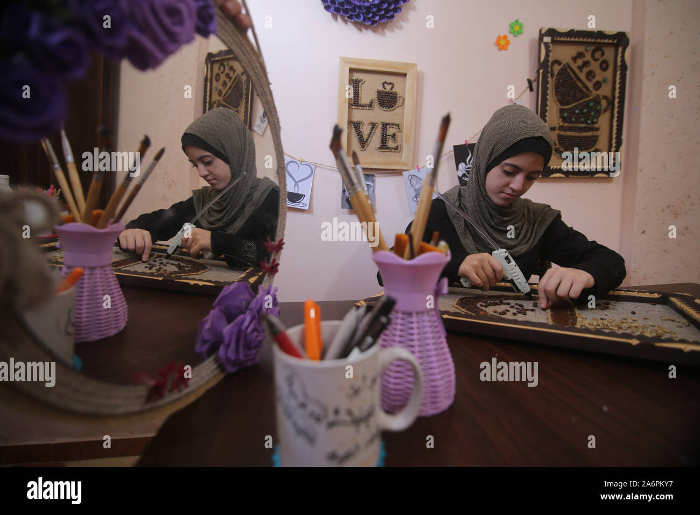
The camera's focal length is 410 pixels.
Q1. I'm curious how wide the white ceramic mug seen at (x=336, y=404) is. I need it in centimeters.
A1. 11.0 centimeters

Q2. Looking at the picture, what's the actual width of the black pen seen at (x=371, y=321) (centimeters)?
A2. 1.0 centimeters

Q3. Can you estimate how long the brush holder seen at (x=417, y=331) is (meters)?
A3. 0.148 meters

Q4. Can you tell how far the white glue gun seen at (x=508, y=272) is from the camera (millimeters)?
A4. 768 millimeters

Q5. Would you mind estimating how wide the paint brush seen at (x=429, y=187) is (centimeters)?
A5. 1.0 centimeters

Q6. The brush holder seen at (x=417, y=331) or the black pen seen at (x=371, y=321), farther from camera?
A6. the brush holder

